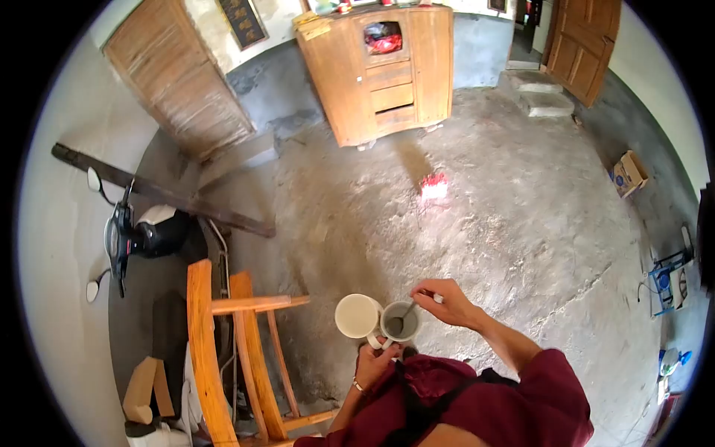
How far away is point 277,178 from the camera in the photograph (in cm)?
193.4

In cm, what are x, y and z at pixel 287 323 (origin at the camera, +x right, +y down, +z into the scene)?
(-56.6, 59.2, 143.6)

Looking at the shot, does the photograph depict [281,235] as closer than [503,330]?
No

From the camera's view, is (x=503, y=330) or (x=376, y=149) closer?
(x=503, y=330)

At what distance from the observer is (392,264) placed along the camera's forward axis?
142.8 centimetres

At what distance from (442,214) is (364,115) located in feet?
3.091

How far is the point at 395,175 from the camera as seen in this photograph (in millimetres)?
1735

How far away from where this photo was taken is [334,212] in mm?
1679

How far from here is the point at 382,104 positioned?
1494 mm

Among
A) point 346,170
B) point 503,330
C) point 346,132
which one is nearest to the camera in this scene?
point 503,330

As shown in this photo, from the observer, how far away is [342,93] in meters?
1.330

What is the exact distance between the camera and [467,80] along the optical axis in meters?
1.848

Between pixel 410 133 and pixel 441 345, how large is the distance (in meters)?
1.722

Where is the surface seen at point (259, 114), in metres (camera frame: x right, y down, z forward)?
(-1.025, -1.170, 1.744)

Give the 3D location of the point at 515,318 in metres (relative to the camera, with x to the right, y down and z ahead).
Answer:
(0.924, 0.505, 1.153)

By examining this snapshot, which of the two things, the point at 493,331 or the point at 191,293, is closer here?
the point at 493,331

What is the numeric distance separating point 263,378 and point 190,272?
0.559m

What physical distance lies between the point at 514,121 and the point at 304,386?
295.6 centimetres

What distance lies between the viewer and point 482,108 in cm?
184.5

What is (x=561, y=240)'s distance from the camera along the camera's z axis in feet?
4.231

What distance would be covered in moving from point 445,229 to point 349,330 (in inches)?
48.13

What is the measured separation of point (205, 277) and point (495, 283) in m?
1.560

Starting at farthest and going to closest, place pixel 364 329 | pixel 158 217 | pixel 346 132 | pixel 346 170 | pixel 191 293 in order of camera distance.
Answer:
pixel 346 170 → pixel 346 132 → pixel 158 217 → pixel 191 293 → pixel 364 329
